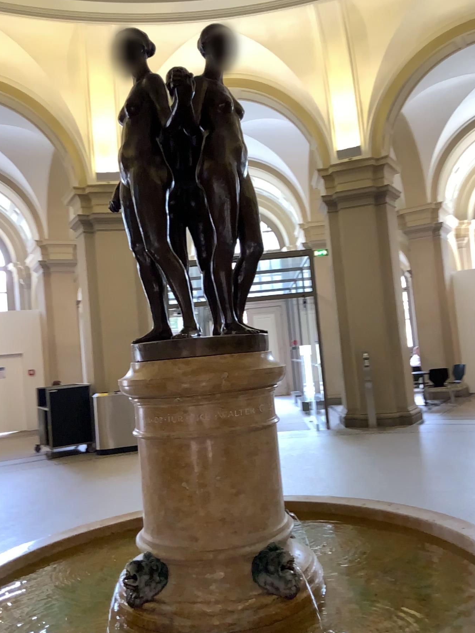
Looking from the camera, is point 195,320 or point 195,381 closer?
point 195,381

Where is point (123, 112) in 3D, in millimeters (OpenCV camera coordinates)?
(-350, -627, 1746)

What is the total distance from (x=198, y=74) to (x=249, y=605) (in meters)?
1.58

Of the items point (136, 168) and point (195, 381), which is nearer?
point (195, 381)

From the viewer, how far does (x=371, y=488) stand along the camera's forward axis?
2.66m

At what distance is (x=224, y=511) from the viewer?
1598 millimetres

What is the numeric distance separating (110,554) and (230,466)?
1.06 meters

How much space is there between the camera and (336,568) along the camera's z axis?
201cm

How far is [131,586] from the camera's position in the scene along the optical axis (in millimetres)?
1596

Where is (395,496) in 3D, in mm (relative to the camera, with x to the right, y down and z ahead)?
(682, 775, 2442)

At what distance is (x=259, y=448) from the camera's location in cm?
167

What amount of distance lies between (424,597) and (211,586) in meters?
0.69

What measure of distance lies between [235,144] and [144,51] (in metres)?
0.41

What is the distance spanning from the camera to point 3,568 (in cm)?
209

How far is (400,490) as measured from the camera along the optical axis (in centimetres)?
256

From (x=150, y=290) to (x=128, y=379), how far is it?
0.28 meters

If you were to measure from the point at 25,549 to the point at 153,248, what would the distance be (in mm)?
1345

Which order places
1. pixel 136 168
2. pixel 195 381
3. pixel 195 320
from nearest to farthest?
pixel 195 381, pixel 136 168, pixel 195 320

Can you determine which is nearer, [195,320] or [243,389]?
[243,389]

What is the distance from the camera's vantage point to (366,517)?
2385 millimetres

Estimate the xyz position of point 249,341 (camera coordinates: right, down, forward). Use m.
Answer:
(0.03, 0.07, 1.68)

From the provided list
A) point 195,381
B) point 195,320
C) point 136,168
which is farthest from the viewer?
point 195,320

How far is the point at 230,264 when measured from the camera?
1.75 meters
